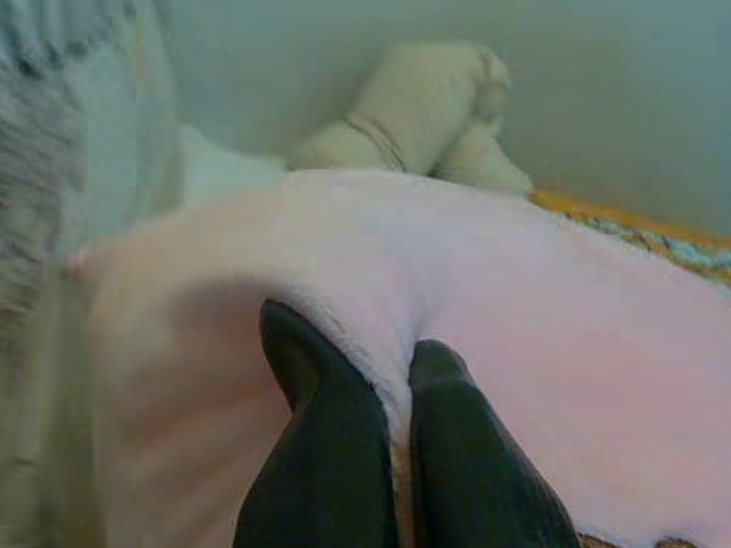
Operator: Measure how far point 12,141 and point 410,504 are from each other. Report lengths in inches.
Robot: 9 in
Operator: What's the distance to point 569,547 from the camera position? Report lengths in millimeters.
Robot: 61 mm
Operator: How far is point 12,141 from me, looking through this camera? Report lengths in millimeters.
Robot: 233 mm
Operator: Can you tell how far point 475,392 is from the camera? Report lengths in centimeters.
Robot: 8 cm
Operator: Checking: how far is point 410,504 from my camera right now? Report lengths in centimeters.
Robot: 7 cm
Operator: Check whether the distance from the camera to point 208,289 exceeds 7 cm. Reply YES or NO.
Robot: YES
